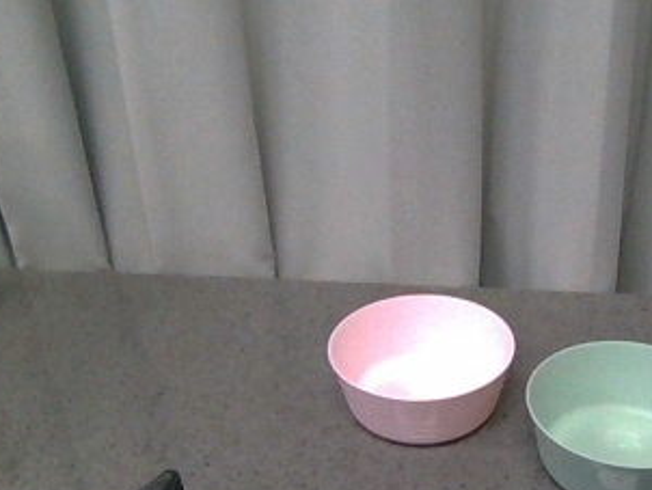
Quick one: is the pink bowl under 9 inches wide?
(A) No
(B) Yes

B

